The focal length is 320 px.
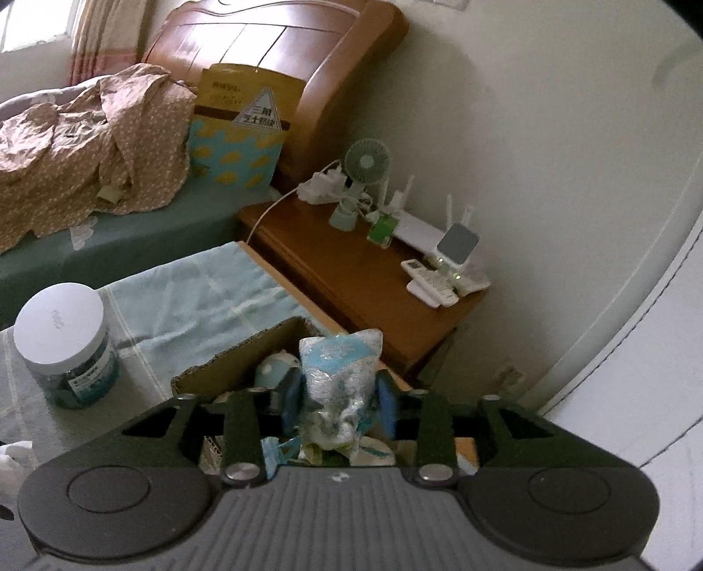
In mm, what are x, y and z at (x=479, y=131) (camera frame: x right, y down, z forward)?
(333, -413, 663)

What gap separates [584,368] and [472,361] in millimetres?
331

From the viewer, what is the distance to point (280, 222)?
0.670m

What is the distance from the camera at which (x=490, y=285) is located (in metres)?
0.778

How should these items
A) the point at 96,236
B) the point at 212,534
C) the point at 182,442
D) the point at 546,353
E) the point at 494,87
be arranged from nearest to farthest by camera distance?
the point at 212,534, the point at 182,442, the point at 96,236, the point at 494,87, the point at 546,353

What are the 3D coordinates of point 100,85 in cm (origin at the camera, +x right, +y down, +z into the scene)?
(-74.6, -67.0, 63.2)

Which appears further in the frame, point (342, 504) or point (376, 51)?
point (376, 51)

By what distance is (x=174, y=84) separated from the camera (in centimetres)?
68.0

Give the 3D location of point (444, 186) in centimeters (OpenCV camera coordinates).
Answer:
(26.1, -29.6, 77.0)

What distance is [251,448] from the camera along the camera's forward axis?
0.063 metres

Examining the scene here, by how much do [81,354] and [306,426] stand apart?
0.207 metres

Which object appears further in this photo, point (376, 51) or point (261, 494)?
point (376, 51)

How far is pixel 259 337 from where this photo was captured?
10.39 inches

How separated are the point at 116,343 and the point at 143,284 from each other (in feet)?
0.317

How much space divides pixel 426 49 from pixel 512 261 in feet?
1.966

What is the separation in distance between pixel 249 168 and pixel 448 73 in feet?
1.855

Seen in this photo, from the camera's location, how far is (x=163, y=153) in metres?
0.631

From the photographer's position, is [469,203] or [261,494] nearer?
[261,494]

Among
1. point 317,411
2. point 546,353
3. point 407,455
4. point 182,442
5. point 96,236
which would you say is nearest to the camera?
point 182,442

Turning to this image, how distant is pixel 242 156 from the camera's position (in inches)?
28.53

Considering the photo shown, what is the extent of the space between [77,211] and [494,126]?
962 mm

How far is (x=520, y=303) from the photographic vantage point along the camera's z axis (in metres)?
0.736

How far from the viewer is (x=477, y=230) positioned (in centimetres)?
75.4
